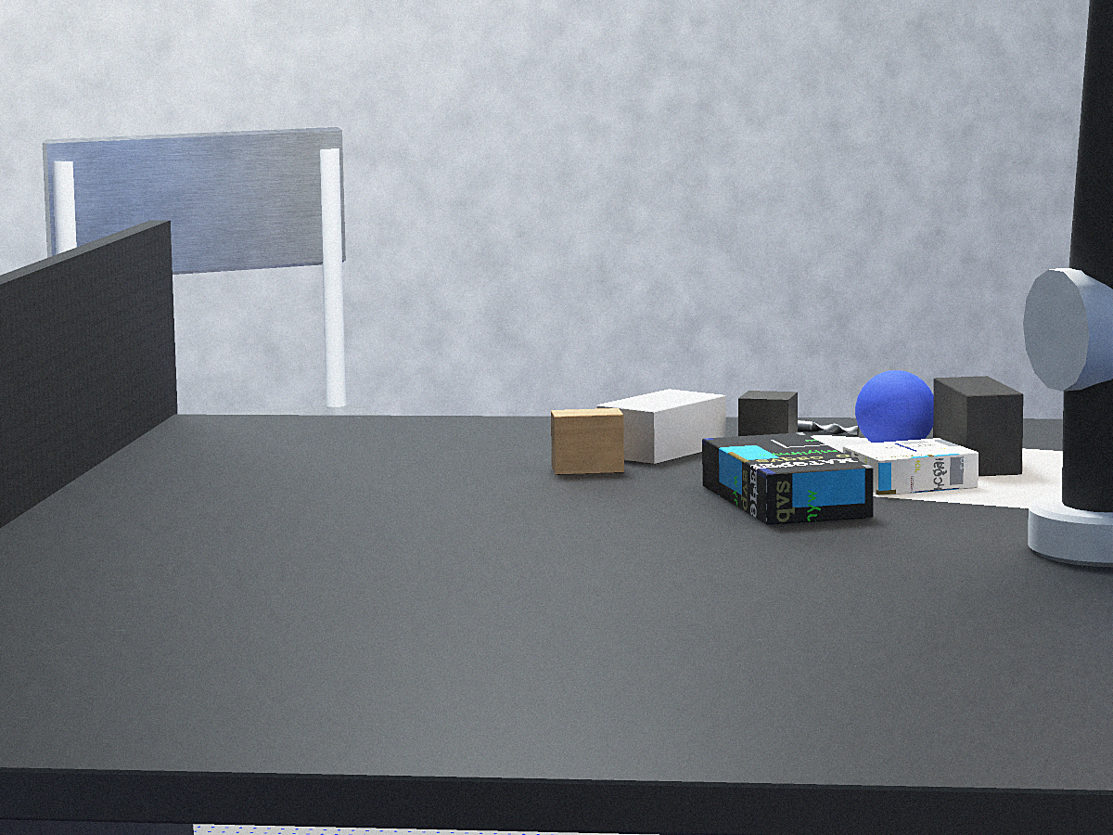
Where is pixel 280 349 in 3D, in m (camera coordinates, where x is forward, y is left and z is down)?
(4.752, 0.480, -0.119)

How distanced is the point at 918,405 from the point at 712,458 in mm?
237

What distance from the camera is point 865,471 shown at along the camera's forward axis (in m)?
2.09

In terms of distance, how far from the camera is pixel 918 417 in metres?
2.34

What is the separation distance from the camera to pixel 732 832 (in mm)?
1437

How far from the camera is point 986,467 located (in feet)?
7.40

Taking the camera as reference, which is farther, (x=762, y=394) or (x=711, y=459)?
(x=762, y=394)

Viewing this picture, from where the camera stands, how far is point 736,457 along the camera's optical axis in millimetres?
2139

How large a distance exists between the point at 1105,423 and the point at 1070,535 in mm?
83

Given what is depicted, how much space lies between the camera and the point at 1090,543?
191.8 cm

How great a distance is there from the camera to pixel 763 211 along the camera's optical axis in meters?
5.14

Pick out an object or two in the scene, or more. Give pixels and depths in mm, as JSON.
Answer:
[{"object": "ball", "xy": [895, 407], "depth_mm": 2339}]

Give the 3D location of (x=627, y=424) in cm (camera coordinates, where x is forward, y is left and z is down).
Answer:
(234.5, -6.1, 0.6)

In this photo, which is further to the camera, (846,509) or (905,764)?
(846,509)

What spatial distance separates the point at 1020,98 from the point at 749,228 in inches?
25.77

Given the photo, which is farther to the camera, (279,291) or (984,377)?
(279,291)

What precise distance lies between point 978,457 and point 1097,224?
39.2 cm

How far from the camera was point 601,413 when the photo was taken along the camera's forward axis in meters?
2.29
